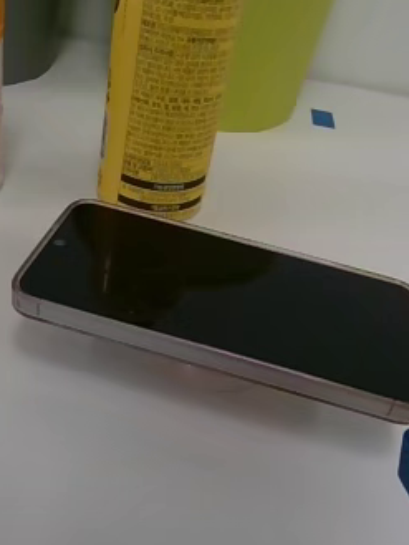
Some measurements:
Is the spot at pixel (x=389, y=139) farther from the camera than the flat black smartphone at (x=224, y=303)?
yep
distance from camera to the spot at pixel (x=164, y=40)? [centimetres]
The depth is 30.7 cm.
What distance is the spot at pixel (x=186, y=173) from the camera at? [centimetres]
Depth: 35.5 cm.
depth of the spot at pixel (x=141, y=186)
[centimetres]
The depth is 35.4 cm.
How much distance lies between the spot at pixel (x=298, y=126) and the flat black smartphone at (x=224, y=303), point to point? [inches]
About 12.3 in apart.
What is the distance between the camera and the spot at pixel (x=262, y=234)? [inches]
The camera is 15.2 in from the spot at pixel (x=262, y=234).
